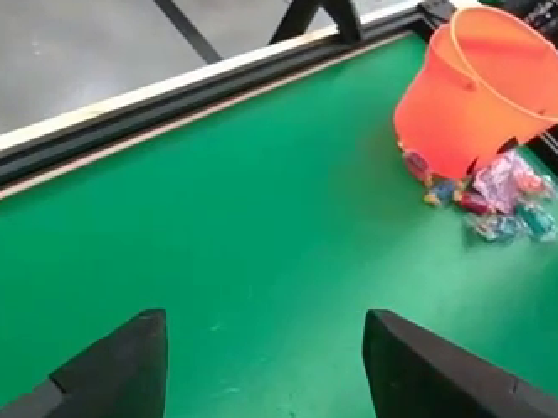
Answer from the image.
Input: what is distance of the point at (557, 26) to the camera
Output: Its depth is about 2441 mm.
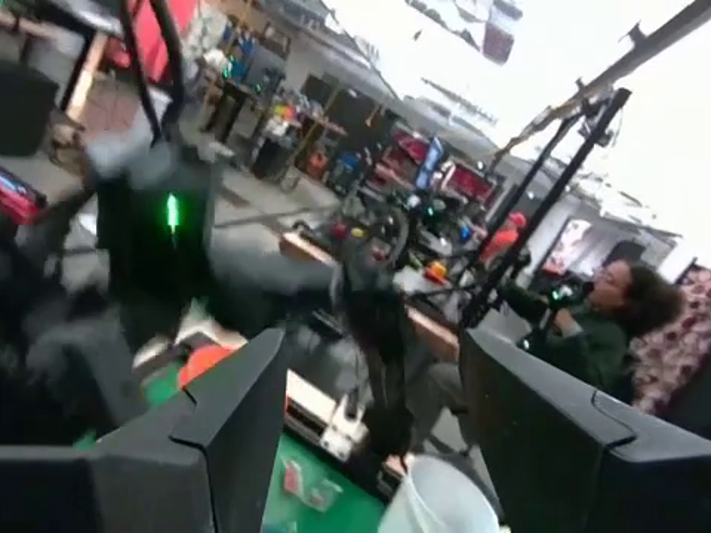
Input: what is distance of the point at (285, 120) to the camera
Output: Its depth is about 5329 mm.
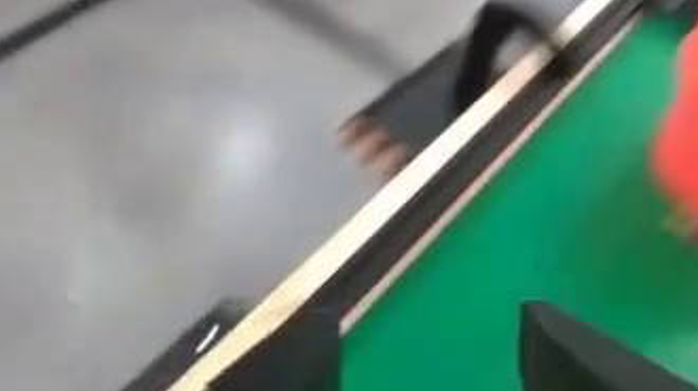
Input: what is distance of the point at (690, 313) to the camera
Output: Its depth is about 438 mm.
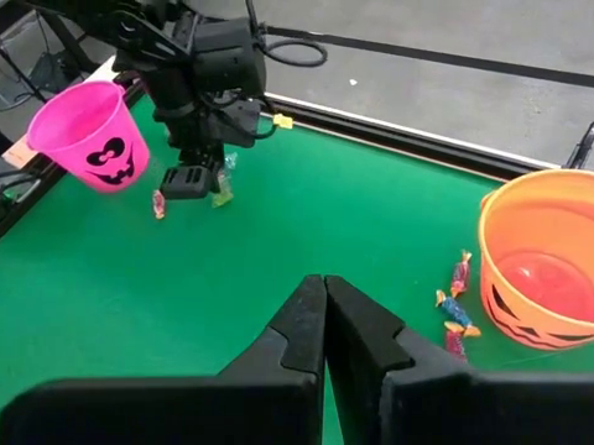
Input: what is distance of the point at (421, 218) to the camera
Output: Its depth is about 498 mm.
